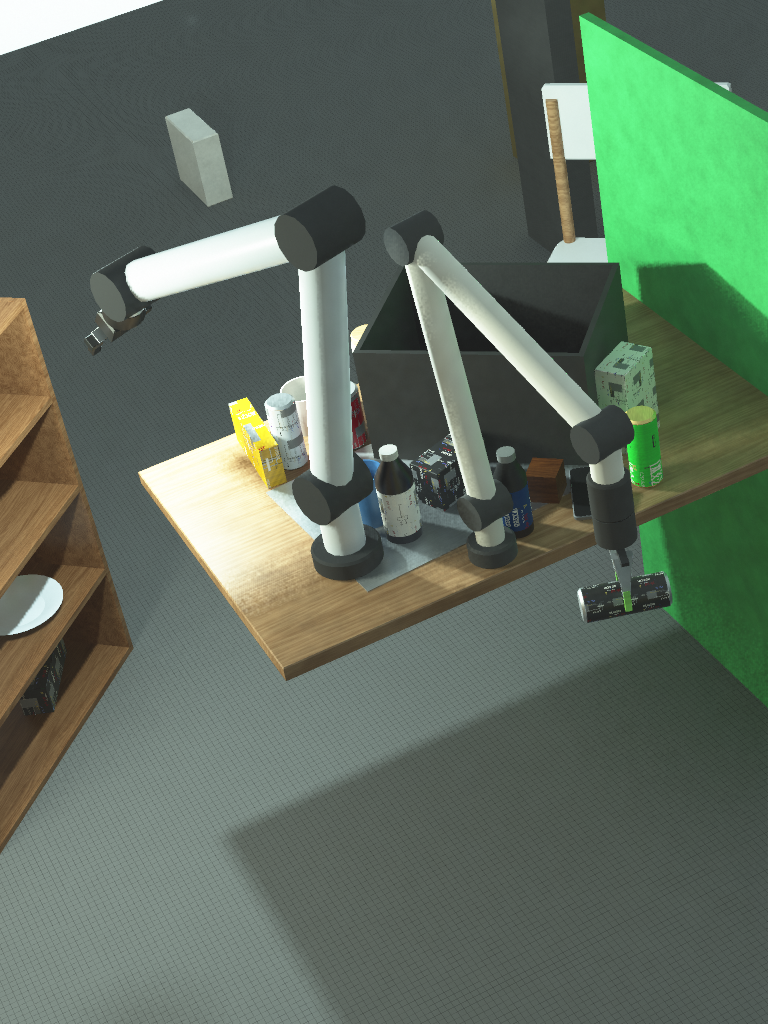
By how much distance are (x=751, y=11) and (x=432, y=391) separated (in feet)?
12.28

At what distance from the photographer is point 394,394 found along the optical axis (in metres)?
3.50

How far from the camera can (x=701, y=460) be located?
343.4cm

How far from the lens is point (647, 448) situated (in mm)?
3347

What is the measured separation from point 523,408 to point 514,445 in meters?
0.08

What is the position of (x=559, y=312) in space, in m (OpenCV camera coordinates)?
(0.312, -0.355, 3.651)

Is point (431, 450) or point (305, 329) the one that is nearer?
point (305, 329)

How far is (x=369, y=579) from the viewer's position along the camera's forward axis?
3.32 m

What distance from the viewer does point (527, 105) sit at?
542.7 centimetres

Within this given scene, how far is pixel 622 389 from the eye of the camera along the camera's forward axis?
3.40 m

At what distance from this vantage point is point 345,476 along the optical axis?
3233mm

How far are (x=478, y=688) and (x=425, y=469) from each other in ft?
3.17

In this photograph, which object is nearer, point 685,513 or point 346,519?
point 346,519

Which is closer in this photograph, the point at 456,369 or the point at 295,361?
the point at 456,369

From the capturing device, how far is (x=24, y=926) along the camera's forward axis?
154.41 inches

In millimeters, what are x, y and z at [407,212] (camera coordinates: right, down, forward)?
(69, -877, 6006)

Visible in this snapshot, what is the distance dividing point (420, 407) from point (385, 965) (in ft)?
3.33
